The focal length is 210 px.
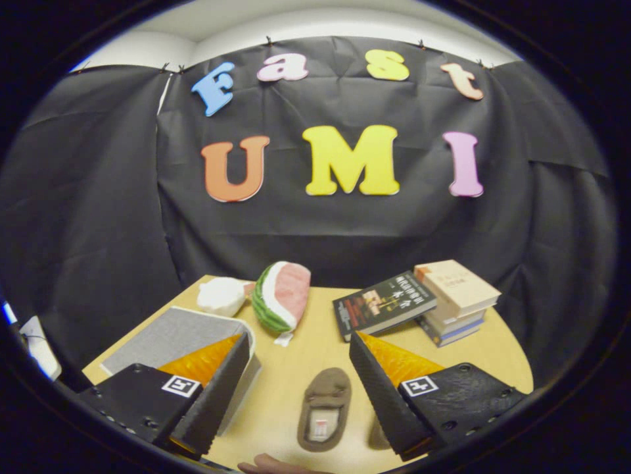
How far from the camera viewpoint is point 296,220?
0.815 metres

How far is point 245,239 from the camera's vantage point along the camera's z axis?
2.847 ft

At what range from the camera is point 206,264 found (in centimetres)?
94.2

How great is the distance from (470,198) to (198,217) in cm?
118.6

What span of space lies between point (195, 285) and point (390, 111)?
1.119 m

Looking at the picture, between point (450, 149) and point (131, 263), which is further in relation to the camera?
point (131, 263)

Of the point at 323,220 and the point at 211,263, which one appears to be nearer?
the point at 323,220

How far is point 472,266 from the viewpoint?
2.408 feet

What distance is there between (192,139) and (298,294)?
3.078 ft

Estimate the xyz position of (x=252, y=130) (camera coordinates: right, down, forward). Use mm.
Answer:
(-255, -508, 749)

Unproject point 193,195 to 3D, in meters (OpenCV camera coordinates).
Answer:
(-0.562, -0.226, 0.849)

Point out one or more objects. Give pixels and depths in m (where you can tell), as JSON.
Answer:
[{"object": "brown slipper-like shoe", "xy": [325, 409]}, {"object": "storage box", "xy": [177, 336]}, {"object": "watermelon-slice plush", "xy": [280, 296], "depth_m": 0.508}, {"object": "white plush", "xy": [221, 295], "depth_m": 0.530}, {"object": "dark book", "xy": [382, 304], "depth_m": 0.499}, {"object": "wooden table", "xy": [307, 359], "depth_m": 0.411}]

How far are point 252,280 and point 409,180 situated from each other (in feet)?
2.657

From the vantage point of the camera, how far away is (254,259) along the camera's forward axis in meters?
0.884

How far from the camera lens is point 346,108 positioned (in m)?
0.668

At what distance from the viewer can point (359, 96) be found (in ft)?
2.108

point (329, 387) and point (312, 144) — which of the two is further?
point (312, 144)

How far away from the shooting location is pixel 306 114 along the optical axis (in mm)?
698
